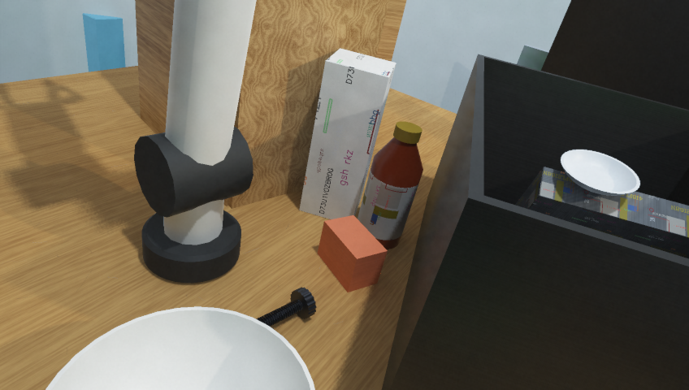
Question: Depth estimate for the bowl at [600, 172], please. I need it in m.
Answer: 0.464 m

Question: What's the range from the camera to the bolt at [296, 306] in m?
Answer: 0.408 m

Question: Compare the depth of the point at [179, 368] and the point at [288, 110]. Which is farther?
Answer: the point at [288, 110]

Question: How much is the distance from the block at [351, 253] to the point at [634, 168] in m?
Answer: 0.399 m

